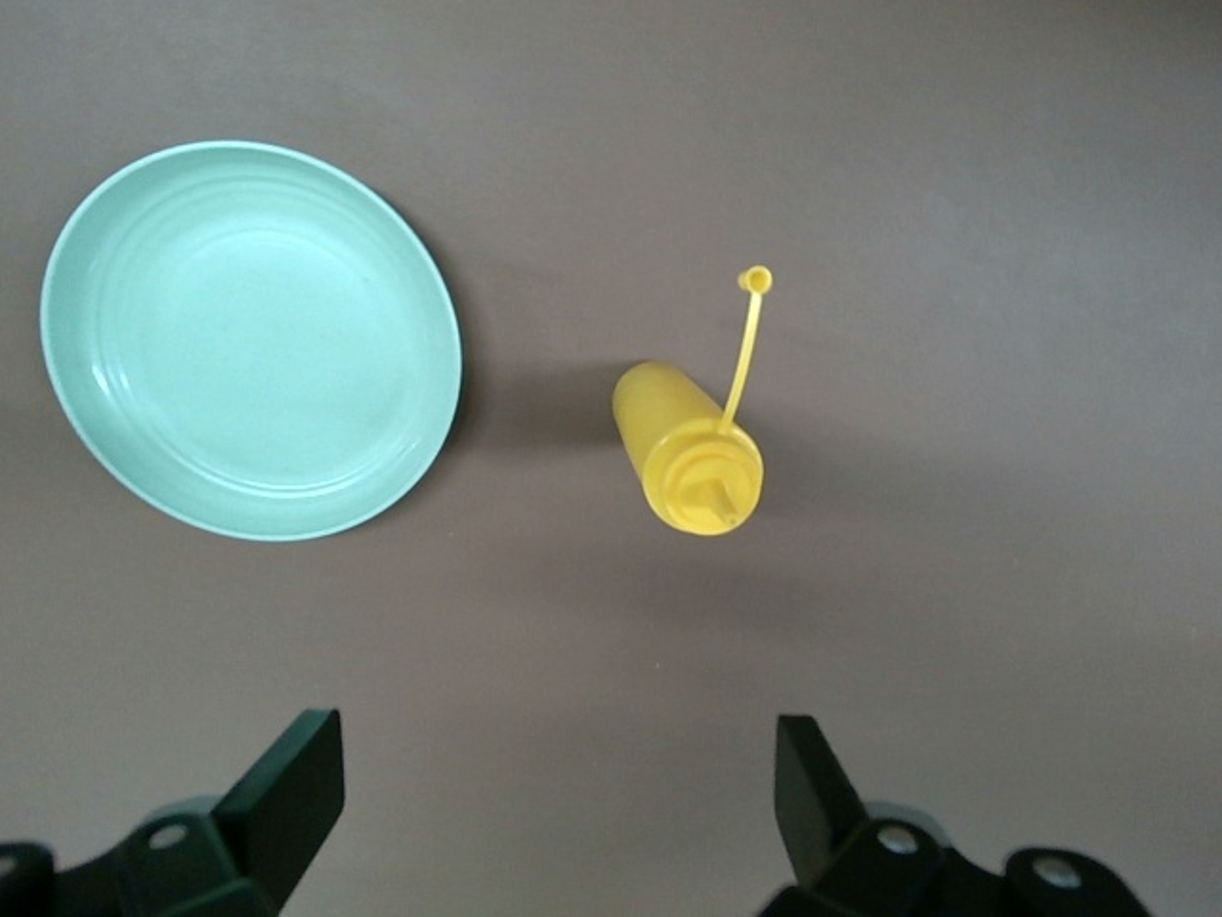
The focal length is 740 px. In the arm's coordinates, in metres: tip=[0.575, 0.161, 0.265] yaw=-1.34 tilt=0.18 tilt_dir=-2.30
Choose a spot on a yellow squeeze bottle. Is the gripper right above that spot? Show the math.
Yellow squeeze bottle: at (697, 463)
Spot straight below the gripper: (542, 445)
Error right in the picture ≈ 0.056 m
Error up in the picture ≈ 0.028 m, after correcting for the viewing angle (in raw pixels, the point is below the landing spot)
Picture right, in the arm's axes = (cos(yaw), sin(yaw)) = (cos(-1.34), sin(-1.34)) = (0.229, -0.973)
Picture up, in the arm's axes = (-sin(yaw), cos(yaw)) = (0.973, 0.229)
Move = error right × picture right + error up × picture up = 0.056 × (0.229, -0.973) + 0.028 × (0.973, 0.229) = (0.040, -0.048) m
New position = tip + move = (0.575, 0.161) + (0.040, -0.048) = (0.615, 0.113) m
Distance to move = √(0.040² + (-0.048)²) = 0.062 m
Lined up (within 0.02 m)? 0.062 ≥ 0.02, so no
